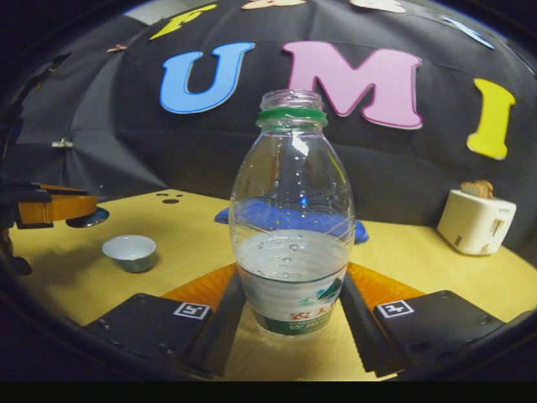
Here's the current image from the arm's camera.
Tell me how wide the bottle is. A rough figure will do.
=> 6 cm
